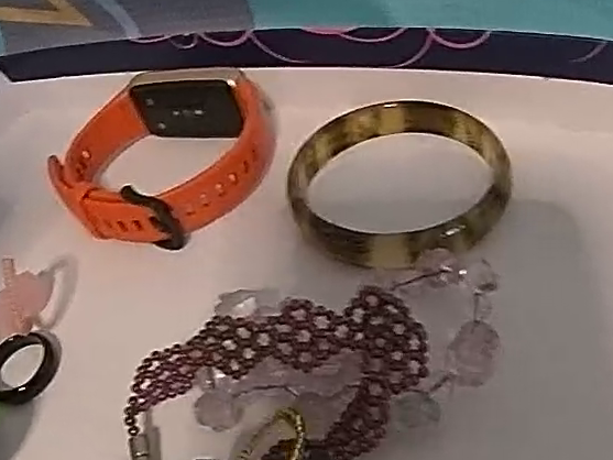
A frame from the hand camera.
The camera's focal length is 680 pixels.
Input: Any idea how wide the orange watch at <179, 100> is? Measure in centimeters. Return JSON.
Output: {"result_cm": 6.6}
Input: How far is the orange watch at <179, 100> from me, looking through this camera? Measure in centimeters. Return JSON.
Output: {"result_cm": 21.2}
